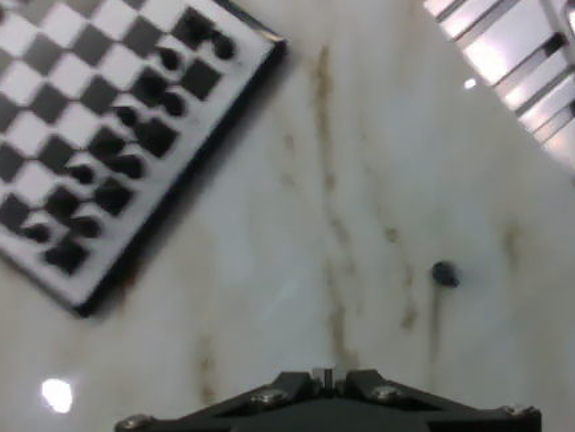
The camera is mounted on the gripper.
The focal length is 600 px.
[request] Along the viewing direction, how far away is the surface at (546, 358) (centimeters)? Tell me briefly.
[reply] Close to 32.3 cm.
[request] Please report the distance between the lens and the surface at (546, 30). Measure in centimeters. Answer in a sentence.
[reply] Its depth is about 33.2 cm.
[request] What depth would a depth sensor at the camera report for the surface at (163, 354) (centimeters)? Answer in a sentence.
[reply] That's 35.0 cm.
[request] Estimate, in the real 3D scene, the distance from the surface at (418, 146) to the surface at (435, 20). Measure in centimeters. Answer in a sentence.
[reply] I'd say 7.2 cm.
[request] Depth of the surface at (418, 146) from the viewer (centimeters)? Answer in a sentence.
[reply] The depth is 33.4 cm.
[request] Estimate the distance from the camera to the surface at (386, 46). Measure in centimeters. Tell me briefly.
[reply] Approximately 33.8 cm.
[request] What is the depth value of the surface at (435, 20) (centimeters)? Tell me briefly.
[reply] Around 33.5 cm.
